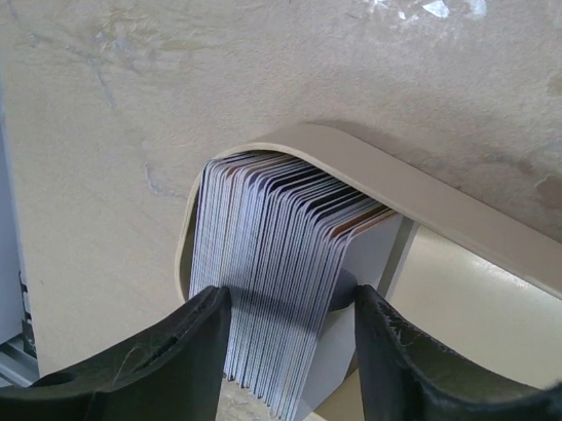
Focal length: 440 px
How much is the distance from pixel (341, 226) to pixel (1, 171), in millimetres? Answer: 296 mm.
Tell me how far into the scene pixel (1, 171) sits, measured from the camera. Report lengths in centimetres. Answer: 32.7 cm.
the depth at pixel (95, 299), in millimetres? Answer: 293 mm.
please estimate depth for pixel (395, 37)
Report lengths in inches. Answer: 6.0 in.
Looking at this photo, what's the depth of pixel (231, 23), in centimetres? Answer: 17.8 cm.
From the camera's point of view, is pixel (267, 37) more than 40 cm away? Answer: No.
